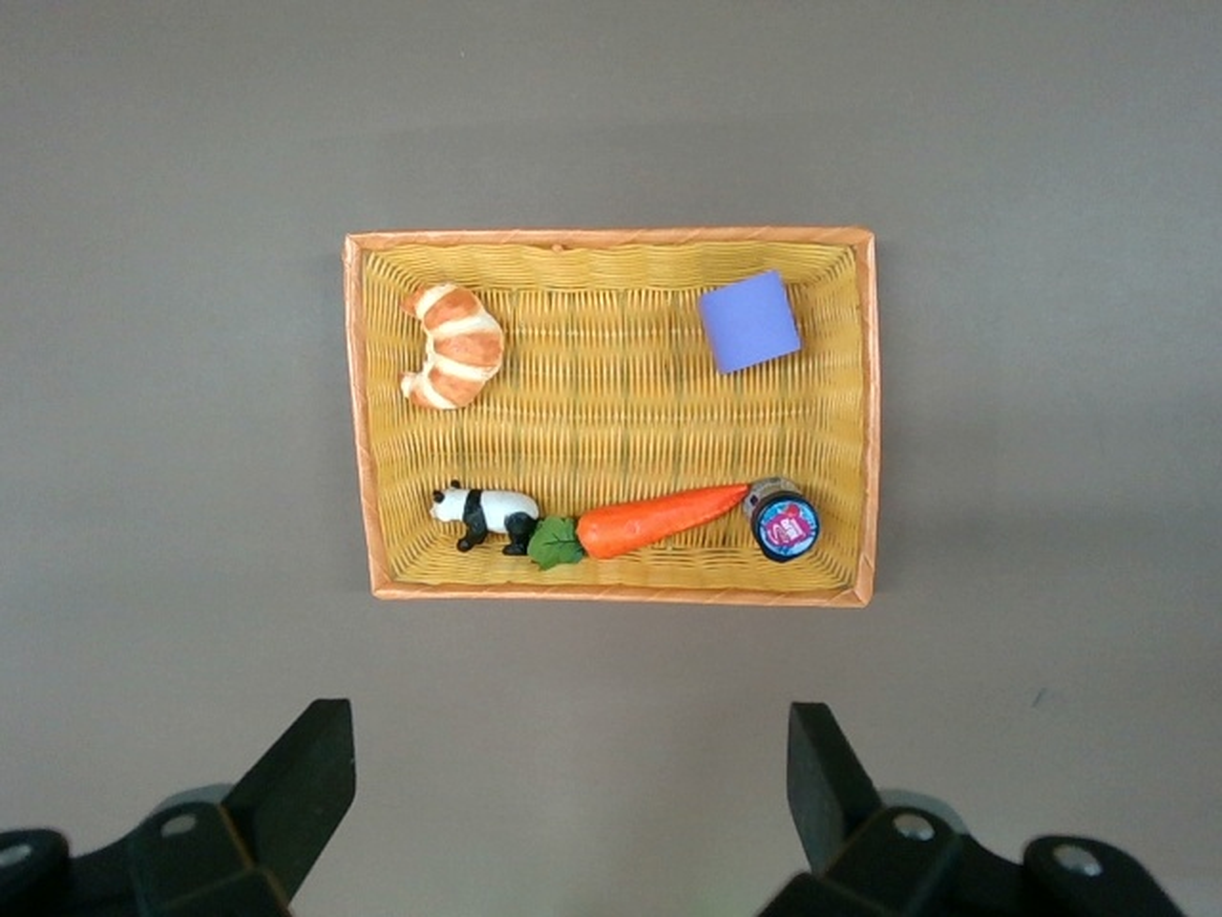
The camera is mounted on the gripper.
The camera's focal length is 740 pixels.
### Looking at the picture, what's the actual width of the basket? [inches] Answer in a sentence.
I'd say 10.9 in.

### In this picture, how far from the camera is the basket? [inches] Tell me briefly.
24.3 in.

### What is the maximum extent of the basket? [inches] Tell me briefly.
Around 15.6 in long.

